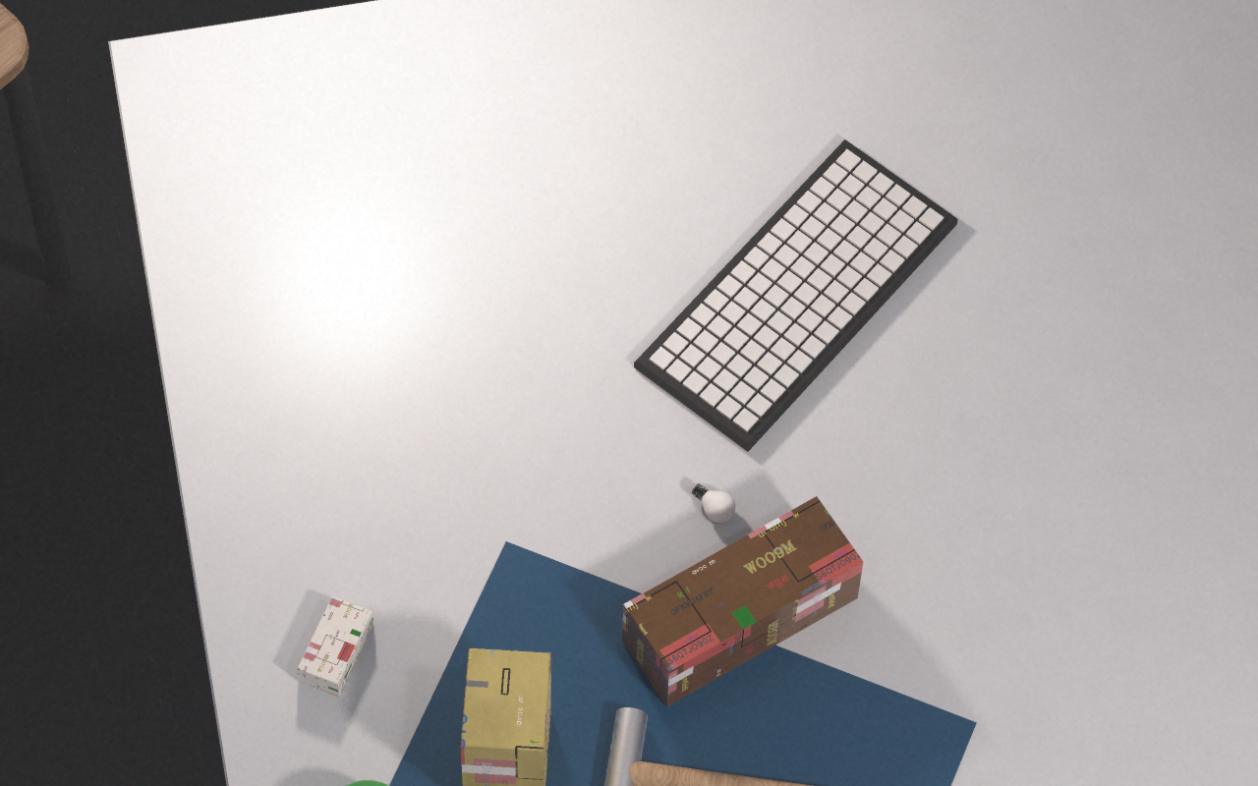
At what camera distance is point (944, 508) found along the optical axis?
356.6cm

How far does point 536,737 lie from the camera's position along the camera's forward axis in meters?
3.33

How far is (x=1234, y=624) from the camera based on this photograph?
138.56 inches

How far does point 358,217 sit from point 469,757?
587 mm

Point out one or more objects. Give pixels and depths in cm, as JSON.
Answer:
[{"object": "bulb", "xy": [715, 503], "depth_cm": 353.5}]

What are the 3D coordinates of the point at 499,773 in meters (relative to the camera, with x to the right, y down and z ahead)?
(-0.106, 0.314, 3.368)

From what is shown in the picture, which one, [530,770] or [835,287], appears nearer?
[530,770]

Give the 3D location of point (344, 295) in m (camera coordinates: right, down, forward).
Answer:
(-0.254, -0.087, 3.654)

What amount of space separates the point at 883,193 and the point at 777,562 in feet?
1.36

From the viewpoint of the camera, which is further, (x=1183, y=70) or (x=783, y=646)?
(x=1183, y=70)

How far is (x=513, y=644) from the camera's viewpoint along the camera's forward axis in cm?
349.9

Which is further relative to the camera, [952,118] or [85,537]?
[85,537]

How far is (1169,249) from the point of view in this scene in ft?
12.11

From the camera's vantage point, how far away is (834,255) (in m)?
3.67

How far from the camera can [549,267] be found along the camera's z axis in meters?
3.67

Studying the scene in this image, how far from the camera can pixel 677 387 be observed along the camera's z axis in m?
3.60

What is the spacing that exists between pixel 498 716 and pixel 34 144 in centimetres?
109.3

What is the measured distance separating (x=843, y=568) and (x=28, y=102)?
1099 mm
